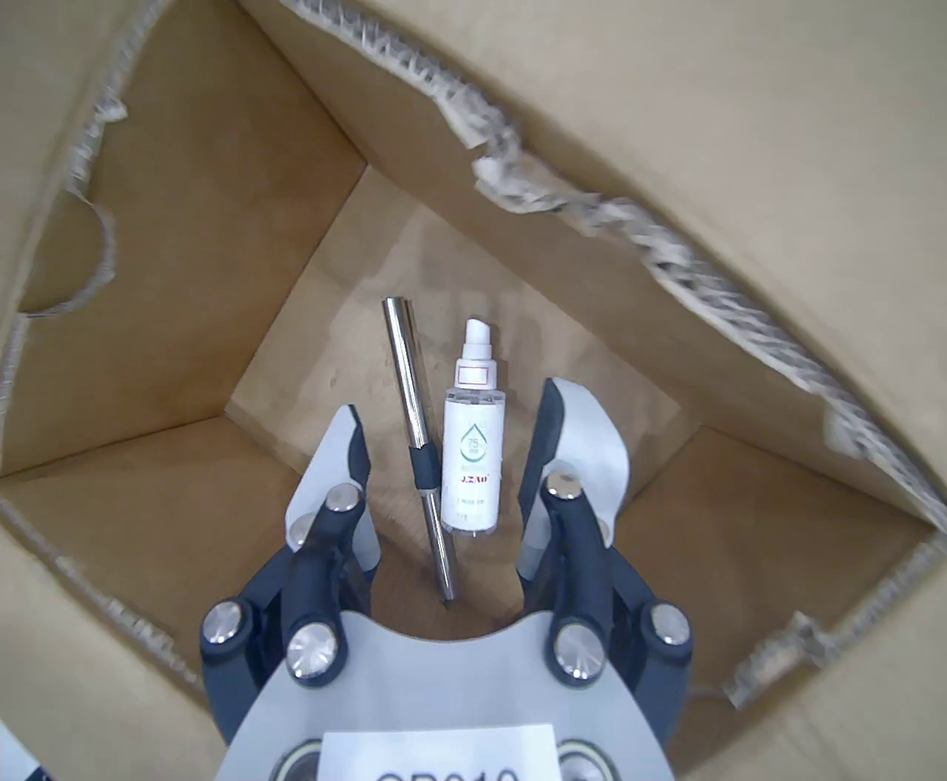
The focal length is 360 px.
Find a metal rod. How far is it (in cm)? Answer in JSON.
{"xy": [413, 415], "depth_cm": 25.3}
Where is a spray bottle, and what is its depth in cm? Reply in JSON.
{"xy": [473, 442], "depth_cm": 22.4}
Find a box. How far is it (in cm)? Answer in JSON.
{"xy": [186, 221], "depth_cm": 15.3}
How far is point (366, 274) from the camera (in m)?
0.250
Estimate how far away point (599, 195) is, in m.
0.092
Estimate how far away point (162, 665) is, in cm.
14.2
